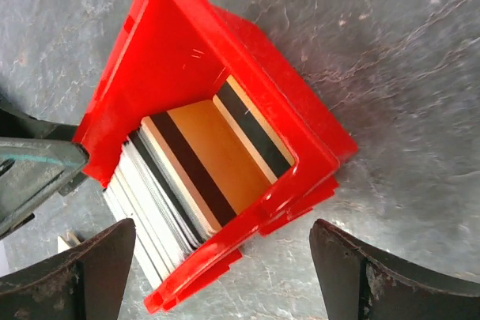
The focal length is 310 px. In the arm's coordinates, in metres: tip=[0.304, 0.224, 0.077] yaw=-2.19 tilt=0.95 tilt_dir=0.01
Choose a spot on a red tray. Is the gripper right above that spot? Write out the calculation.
Red tray: at (178, 47)
Where the gripper would land: (221, 227)
Gap right in the image ≈ -0.038 m
Gap up in the image ≈ 0.091 m
Image right, in the arm's axes = (cos(yaw), sin(yaw)) = (cos(-2.19), sin(-2.19)) = (-0.580, -0.814)
Image up, in the arm's axes = (-sin(yaw), cos(yaw)) = (0.814, -0.580)
Move = gap right × image right + gap up × image up = -0.038 × (-0.580, -0.814) + 0.091 × (0.814, -0.580) = (0.096, -0.022) m
Target = tip + move = (0.304, 0.224) + (0.096, -0.022) = (0.400, 0.202) m
Distance to move = √(0.096² + (-0.022)²) = 0.098 m
Lined up (within 0.02 m)? 0.098 ≥ 0.02, so no
